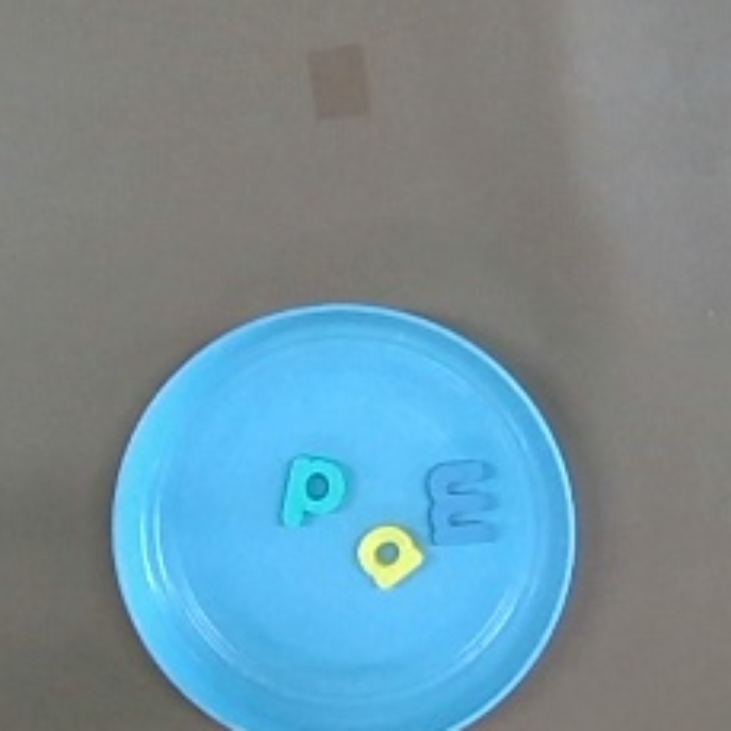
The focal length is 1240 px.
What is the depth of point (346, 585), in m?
0.549
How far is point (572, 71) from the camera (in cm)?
53.3
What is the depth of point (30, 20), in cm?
53.5
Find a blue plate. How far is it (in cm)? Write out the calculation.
Pixel: (231, 640)
Edges: (113, 531), (576, 531)
Apparent size = 576 − 113 = 463 px
Physical size ≈ 19.9 cm
Depth = focal length × physical size / apparent size = 1240 × 19.9 / 463 = 53.3 cm
